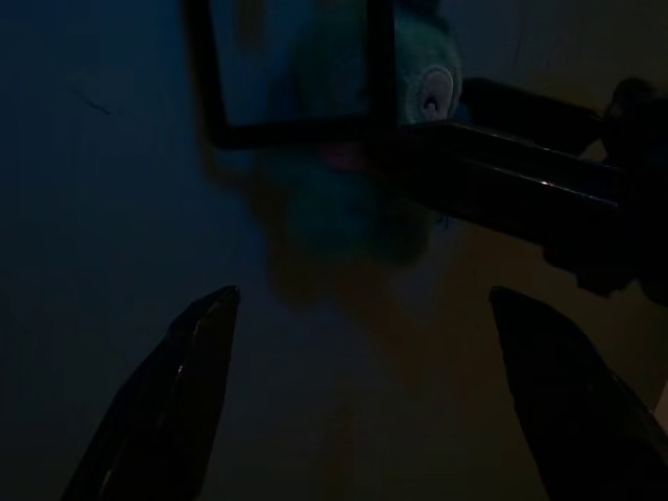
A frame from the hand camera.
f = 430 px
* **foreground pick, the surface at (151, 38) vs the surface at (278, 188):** the surface at (151, 38)
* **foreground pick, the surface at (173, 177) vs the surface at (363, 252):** the surface at (173, 177)
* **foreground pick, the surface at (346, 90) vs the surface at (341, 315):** the surface at (346, 90)
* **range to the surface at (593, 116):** 165 mm
